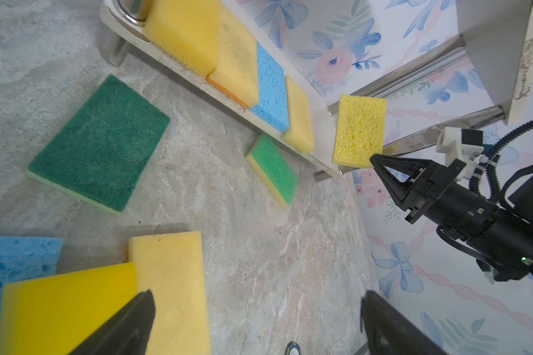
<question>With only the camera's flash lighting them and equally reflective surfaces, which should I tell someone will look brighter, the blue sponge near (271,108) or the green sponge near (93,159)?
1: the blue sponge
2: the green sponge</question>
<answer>2</answer>
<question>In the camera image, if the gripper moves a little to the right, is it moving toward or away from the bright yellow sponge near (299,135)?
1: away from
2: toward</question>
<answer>2</answer>
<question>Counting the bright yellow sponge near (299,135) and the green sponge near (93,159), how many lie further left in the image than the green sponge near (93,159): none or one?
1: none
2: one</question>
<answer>1</answer>
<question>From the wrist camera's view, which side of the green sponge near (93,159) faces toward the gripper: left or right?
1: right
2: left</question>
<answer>1</answer>
